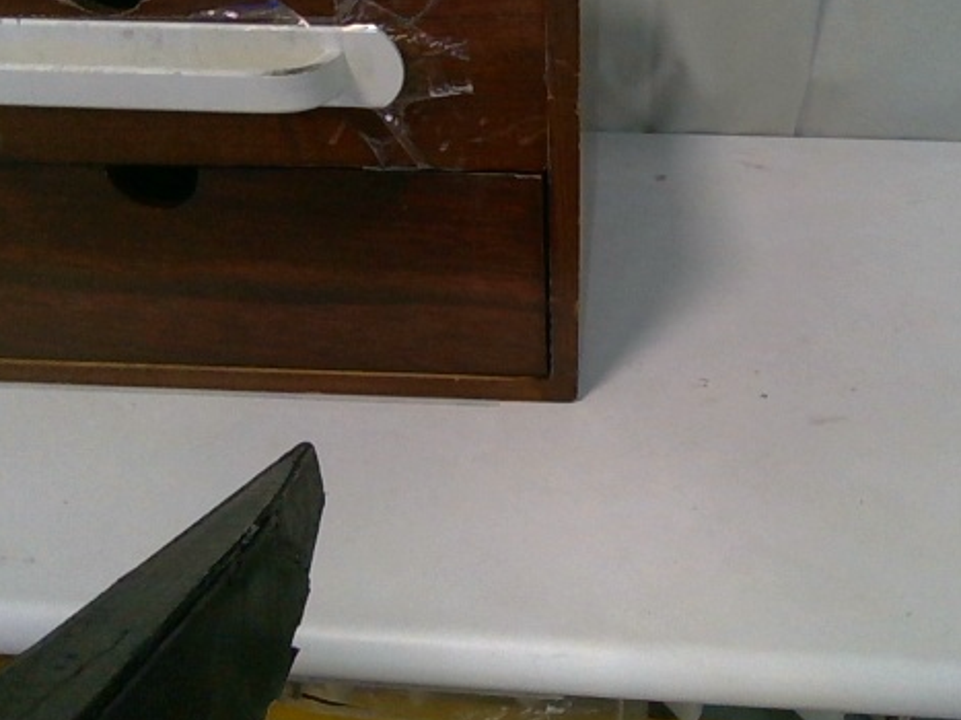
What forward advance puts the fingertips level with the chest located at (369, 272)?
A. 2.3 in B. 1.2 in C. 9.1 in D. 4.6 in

C. 9.1 in

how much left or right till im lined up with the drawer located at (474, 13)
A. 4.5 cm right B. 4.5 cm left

B. 4.5 cm left

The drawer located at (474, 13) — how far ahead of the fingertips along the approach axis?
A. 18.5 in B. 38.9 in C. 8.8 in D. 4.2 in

C. 8.8 in

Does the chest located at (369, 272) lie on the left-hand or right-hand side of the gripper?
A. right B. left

B. left

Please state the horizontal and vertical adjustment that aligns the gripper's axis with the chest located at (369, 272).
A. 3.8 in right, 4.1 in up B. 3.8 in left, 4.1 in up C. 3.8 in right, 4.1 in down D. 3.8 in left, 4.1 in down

D. 3.8 in left, 4.1 in down

